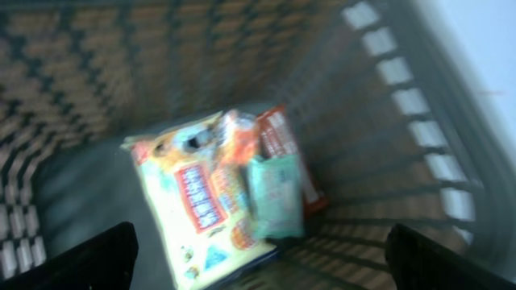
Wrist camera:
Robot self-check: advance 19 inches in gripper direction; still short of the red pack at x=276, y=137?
No.
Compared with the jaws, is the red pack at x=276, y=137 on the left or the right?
Right.
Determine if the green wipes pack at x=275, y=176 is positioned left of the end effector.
No.
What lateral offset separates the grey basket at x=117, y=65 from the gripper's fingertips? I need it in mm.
Left: 129 millimetres.
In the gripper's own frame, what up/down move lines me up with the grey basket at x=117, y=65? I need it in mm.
Up: 34 millimetres.
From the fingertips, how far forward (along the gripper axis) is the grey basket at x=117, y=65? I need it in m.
0.172 metres.
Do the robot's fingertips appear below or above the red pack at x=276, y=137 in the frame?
Below.
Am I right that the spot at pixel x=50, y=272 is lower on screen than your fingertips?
Yes.
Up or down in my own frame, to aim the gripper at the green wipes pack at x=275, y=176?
Down.
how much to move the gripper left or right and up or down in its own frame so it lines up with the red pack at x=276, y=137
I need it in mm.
Right: 27 millimetres, down: 99 millimetres.
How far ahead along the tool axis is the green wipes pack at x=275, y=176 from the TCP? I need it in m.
0.250 metres.
